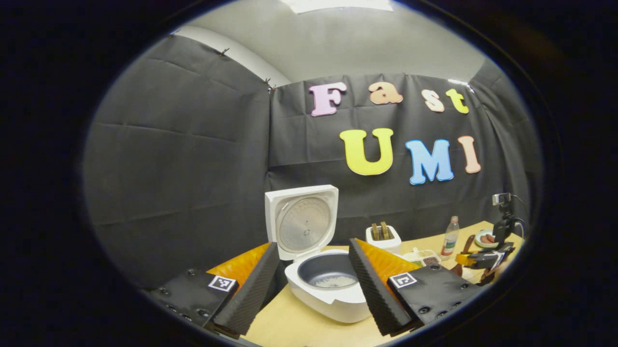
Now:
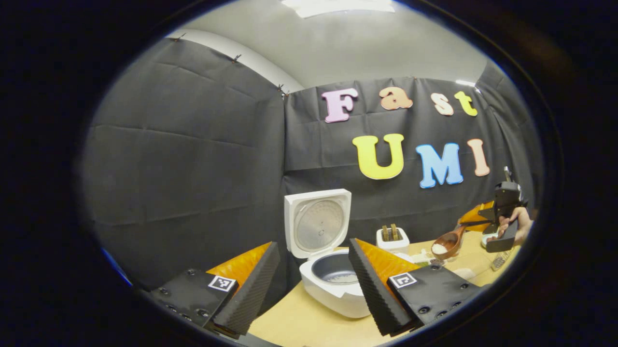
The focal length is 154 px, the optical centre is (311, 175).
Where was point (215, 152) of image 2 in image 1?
[196, 146]
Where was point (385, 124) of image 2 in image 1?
[374, 118]
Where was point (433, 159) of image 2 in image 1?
[423, 155]
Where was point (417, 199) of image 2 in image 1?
[407, 196]
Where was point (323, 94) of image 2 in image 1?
[311, 88]
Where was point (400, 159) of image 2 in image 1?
[389, 154]
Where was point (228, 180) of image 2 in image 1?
[209, 177]
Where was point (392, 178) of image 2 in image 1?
[381, 174]
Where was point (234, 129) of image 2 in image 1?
[217, 123]
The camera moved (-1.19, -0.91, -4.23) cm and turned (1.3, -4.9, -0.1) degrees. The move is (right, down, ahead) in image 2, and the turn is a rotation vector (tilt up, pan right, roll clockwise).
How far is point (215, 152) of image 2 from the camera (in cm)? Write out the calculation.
In image 1: (196, 146)
Lens distortion: too large to triangulate
Estimated depth ≈ 68.8 cm
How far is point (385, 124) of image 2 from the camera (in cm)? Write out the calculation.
In image 1: (374, 118)
Lens distortion: too large to triangulate
Estimated depth ≈ 93.9 cm
